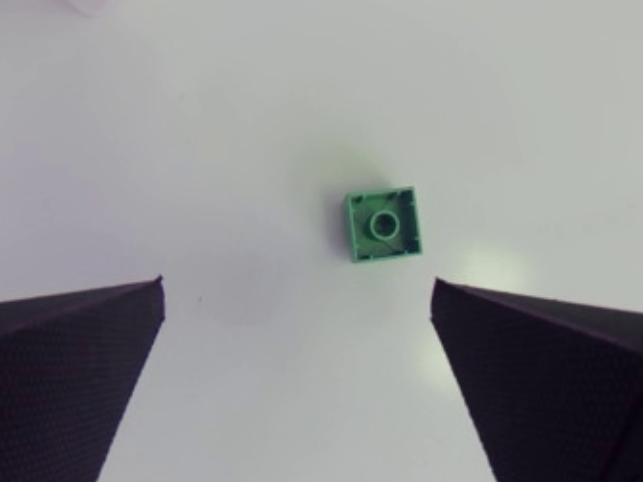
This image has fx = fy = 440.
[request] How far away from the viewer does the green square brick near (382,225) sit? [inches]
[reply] That's 8.0 inches.
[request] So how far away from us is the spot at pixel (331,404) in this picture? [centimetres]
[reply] The camera is 21.4 centimetres from the spot at pixel (331,404).
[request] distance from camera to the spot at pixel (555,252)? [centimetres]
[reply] Close to 22.1 centimetres.
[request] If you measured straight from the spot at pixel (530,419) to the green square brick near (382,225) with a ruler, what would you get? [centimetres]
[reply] Around 14.3 centimetres.
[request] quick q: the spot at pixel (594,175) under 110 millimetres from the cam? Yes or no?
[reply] no
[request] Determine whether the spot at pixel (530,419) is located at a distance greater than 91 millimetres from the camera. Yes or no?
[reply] no
